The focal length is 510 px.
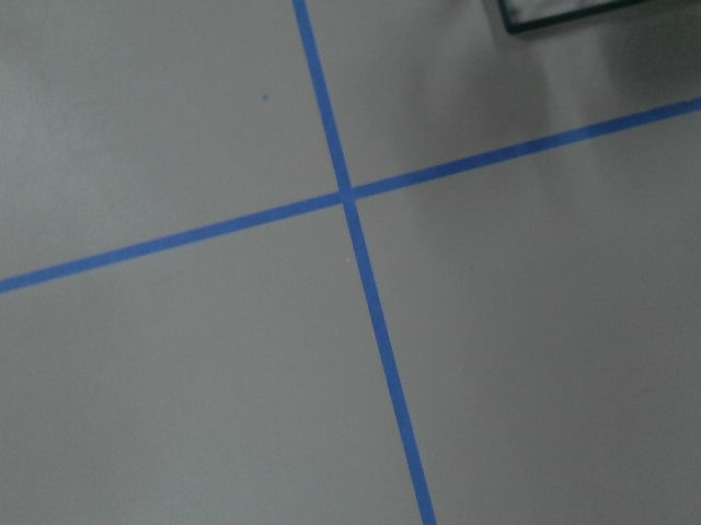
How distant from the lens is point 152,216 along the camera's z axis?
1.316 ft

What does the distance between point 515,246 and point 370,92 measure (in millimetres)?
164

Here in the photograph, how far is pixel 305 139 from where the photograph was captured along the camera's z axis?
399 millimetres

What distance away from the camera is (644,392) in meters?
0.38

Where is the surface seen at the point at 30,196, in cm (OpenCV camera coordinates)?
(-25.7, -5.5, 40.7)

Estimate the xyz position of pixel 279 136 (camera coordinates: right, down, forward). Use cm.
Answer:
(-5.6, -10.1, 40.0)

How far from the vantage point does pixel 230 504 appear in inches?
15.16

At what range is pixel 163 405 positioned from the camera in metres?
0.39

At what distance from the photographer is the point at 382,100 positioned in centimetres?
39.8

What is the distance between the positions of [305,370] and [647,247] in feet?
0.90

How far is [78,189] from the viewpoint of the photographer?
405 millimetres

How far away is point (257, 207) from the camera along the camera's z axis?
398 millimetres

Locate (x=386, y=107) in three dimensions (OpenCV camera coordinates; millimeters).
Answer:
(28, -123, 398)

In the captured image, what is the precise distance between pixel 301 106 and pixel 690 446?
38.9 centimetres

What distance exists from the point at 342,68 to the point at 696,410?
37.2 centimetres

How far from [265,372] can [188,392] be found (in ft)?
0.20

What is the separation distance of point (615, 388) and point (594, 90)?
0.23 m

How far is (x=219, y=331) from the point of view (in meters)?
0.39
